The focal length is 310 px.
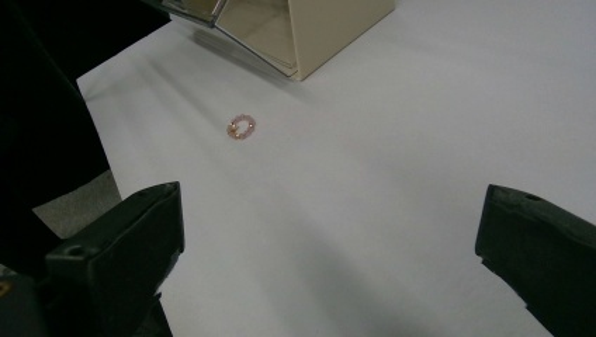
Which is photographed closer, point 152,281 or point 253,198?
point 152,281

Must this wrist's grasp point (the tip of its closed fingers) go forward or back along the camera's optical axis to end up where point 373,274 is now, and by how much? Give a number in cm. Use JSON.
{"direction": "forward", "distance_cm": 3.7}

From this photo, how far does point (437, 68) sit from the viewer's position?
0.229m

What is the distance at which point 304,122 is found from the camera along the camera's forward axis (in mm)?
238

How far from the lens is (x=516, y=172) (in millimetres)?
158

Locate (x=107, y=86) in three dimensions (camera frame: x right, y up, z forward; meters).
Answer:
(-0.265, 0.114, 0.423)

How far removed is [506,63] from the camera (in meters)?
0.208

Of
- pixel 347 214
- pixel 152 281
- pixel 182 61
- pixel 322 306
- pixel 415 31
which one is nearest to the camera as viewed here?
pixel 152 281

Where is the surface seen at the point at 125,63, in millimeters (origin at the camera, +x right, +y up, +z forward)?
(-259, 158, 458)

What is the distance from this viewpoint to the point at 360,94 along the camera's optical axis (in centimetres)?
23.7

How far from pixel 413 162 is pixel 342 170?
4.4cm

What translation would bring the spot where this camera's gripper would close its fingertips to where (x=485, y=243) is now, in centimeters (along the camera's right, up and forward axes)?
(4.1, -1.3, -3.2)

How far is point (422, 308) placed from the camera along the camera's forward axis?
133 millimetres

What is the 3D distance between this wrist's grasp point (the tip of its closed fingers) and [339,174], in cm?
8.6

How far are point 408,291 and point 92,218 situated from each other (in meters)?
1.512

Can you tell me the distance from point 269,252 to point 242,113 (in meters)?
0.142

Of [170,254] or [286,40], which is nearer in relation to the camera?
[170,254]

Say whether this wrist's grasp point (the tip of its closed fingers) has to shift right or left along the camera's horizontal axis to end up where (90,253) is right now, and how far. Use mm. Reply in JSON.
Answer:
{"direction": "left", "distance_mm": 42}

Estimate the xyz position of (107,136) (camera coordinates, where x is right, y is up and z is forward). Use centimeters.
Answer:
(-20.5, 3.4, 32.8)

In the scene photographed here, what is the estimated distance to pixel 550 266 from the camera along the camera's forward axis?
6.3 cm

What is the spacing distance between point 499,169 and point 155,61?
43.1 cm

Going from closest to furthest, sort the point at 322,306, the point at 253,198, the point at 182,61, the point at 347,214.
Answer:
1. the point at 322,306
2. the point at 347,214
3. the point at 253,198
4. the point at 182,61

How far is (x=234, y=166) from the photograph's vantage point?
233 mm

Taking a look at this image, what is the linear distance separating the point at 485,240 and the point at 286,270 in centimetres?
10.9

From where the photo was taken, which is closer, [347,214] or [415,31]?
[347,214]

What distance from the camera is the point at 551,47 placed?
0.205 metres

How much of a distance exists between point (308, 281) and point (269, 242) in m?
0.035
